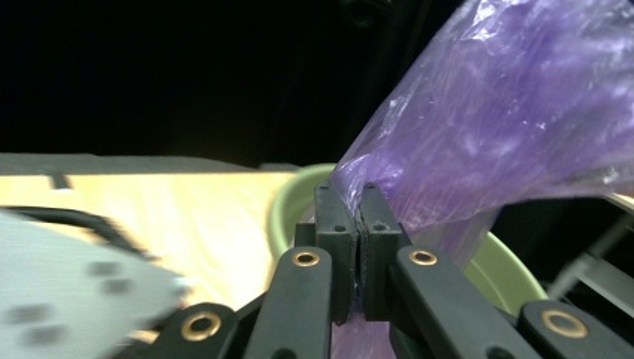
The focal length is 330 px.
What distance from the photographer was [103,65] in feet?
3.990

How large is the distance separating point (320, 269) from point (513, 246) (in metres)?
1.867

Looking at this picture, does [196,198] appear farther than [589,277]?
No

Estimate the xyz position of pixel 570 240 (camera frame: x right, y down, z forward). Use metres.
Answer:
(1.245, 0.297, 1.580)

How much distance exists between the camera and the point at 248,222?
511 mm

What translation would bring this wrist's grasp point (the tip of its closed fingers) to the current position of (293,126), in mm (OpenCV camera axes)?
(-122, -275, 1536)

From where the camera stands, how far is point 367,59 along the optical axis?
156.3 cm

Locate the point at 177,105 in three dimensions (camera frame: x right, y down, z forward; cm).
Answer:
(-60.0, -32.0, 140.0)

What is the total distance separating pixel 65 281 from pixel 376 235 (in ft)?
0.313

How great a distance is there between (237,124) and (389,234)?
1.547 m

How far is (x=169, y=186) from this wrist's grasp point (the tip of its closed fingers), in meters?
0.480

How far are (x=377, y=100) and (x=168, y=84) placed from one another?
96.3 cm

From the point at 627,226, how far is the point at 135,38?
2.164m

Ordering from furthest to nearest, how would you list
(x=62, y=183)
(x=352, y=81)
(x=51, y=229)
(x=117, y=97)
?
(x=352, y=81) → (x=117, y=97) → (x=62, y=183) → (x=51, y=229)

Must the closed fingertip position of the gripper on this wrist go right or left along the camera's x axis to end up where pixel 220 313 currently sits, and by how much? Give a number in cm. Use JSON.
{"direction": "left", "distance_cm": 2.6}

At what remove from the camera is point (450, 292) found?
0.060m

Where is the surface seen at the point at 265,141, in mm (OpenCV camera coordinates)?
(-257, -193, 1647)

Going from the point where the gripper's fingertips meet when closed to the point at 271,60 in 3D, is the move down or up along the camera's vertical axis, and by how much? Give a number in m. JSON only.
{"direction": "up", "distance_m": 0.529}

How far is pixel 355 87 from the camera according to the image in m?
1.620

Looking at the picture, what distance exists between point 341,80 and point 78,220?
5.139 ft

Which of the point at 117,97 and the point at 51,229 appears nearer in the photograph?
the point at 51,229

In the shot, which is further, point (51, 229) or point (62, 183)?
point (62, 183)

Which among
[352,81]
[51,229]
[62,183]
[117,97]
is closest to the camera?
[51,229]

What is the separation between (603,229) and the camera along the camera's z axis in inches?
58.15

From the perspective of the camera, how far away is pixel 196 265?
0.407 metres

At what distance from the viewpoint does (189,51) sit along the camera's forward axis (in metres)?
1.293

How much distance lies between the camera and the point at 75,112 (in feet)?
4.202
